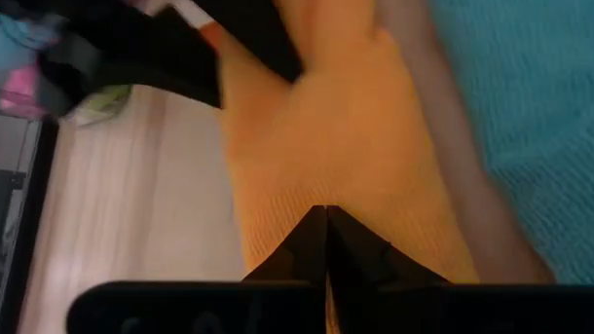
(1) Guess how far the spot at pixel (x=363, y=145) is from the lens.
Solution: 0.109 m
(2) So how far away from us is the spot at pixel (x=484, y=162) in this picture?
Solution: 0.106 m
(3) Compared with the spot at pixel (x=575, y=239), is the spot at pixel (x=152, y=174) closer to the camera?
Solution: no
